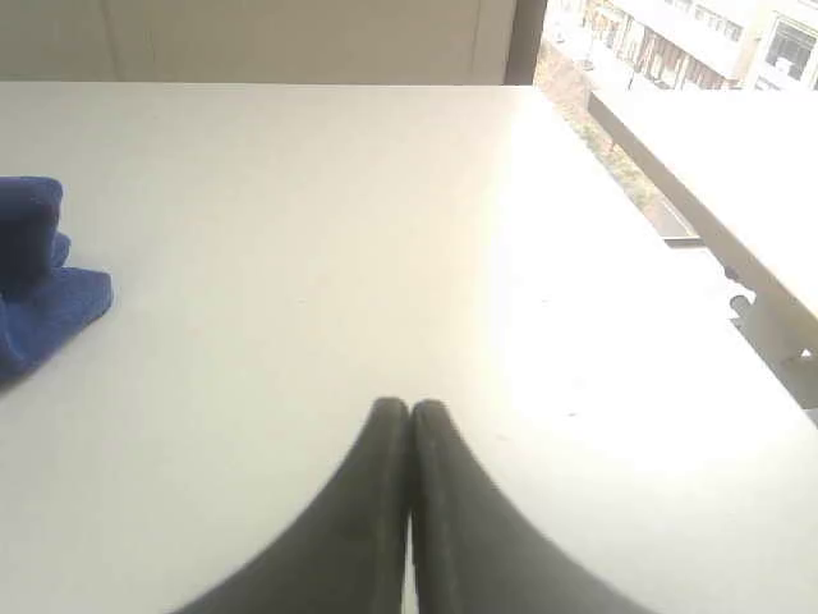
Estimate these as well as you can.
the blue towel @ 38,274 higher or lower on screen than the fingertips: higher
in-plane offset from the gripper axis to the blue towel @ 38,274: 7.7 inches left and 1.8 inches down
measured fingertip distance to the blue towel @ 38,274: 11.9 inches
